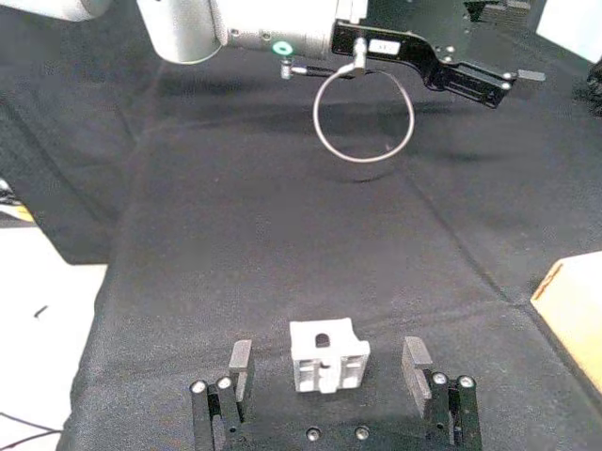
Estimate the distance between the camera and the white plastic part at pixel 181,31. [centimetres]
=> ~26.4 centimeters
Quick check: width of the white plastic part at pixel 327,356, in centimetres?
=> ~3.5 centimeters
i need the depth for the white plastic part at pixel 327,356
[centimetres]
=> ~16.6 centimeters
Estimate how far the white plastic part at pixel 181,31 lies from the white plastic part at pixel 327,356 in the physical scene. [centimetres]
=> ~24.2 centimeters
